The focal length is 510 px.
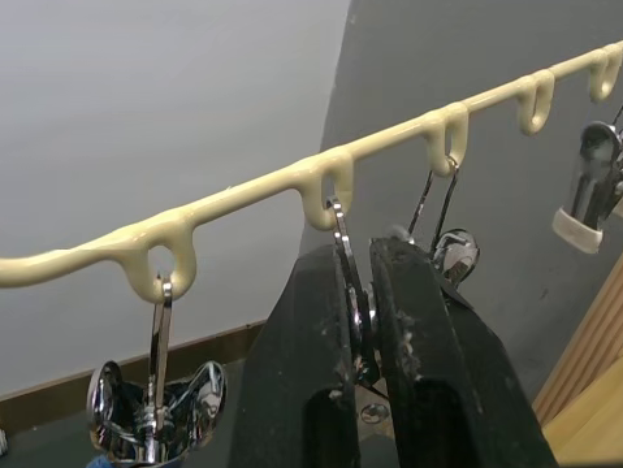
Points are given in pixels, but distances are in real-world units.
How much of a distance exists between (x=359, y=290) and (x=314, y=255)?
0.41 inches

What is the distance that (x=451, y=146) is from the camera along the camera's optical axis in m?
0.147

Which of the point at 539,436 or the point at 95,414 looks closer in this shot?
the point at 539,436

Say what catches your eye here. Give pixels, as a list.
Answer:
- clip [353,311]

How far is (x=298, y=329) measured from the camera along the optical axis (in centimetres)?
7.3

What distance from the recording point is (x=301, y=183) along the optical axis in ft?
0.350

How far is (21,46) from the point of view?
65.4cm

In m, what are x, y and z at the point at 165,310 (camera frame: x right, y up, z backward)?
(-0.032, -0.017, -0.113)

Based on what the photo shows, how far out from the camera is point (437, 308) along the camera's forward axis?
74 mm

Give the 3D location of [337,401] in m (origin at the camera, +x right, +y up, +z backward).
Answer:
(0.003, -0.021, -0.064)

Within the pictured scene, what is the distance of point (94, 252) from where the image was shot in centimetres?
9.5

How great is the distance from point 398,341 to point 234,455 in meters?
0.026

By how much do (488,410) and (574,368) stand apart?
503mm

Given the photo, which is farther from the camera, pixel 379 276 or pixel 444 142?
pixel 444 142

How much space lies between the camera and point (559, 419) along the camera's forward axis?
0.377m

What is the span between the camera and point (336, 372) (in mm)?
67
